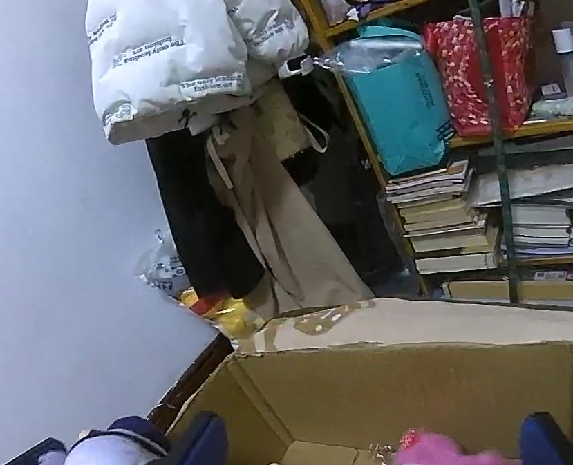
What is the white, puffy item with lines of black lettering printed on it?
It is a padded jacket.
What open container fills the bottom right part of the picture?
Box
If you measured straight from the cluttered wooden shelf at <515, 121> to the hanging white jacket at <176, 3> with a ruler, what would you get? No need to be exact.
27 inches
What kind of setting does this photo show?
It shows a cluttered indoor room with a plain wall, hanging clothes and full shelves.
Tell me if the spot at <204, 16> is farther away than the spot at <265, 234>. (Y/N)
N
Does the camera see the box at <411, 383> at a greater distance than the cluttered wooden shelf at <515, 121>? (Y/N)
N
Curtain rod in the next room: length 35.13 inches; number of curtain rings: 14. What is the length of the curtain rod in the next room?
The curtain rod is 35.13 inches long.
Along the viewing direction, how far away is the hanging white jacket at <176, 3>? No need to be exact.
27 inches
